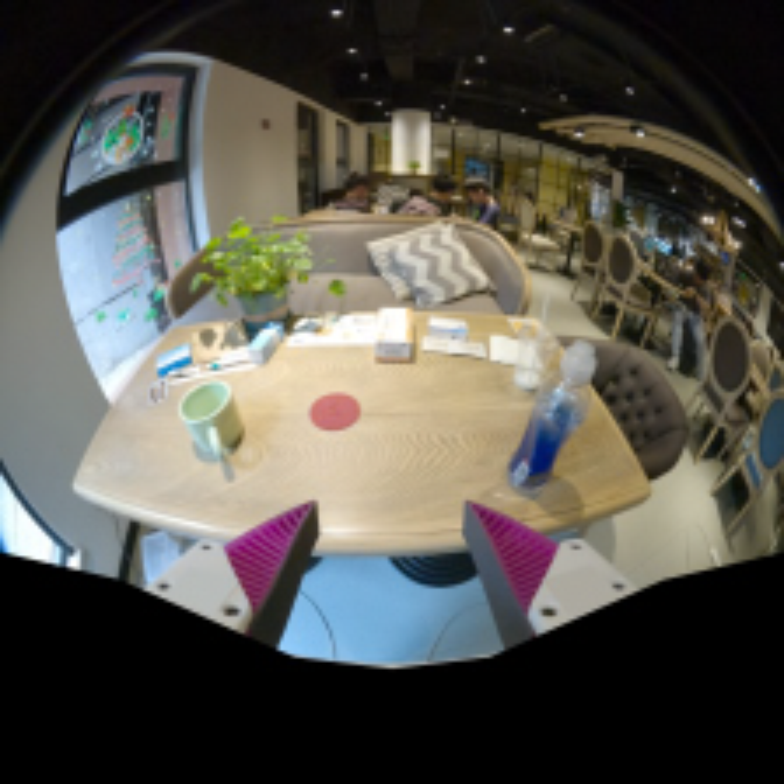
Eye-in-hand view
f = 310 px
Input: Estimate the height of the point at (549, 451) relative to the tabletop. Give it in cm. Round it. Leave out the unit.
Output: 10
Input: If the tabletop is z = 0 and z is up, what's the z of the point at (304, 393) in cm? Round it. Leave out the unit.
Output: 0
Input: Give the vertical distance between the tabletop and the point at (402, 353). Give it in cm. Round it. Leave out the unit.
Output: 2
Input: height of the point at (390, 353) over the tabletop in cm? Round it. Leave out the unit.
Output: 2
